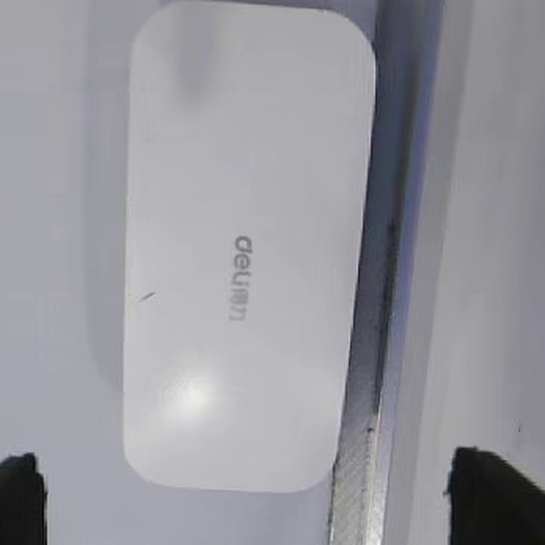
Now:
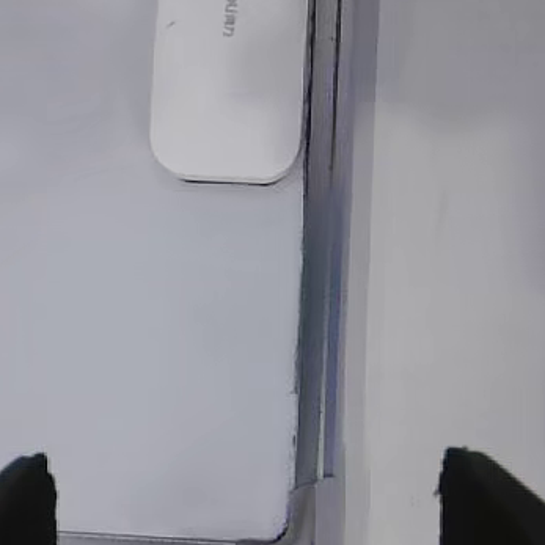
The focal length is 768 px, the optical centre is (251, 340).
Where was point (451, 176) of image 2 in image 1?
[527, 435]
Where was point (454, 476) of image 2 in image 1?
on the gripper
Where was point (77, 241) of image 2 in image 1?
hidden
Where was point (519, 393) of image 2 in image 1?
out of view
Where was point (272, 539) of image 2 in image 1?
out of view
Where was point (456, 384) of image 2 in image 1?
out of view
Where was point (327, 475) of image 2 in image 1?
out of view
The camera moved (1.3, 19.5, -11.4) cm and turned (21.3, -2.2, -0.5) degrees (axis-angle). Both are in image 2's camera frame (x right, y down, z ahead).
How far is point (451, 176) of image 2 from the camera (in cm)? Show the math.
Match in image 1: (527, 435)
Lens distortion: small
Without the rotation = (527, 435) rotated by (-21.3, 2.2, 0.5) degrees = (597, 762)
Shift in y = 762 - 176 = 586 px
Pixels from centre = 762 - 340 = 422 px
Depth = (focal length * move down - pixels from centre * move ahead) / shift = (768 * 19.5 - 422 * (-11.4)) / 586 = (14976 - (-4810.8)) / 586 = 19786.8 / 586 = 33.8 cm
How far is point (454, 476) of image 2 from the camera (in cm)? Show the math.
Match in image 1: it moves with the camera, so can't triangulate
Depth: about 11.1 cm
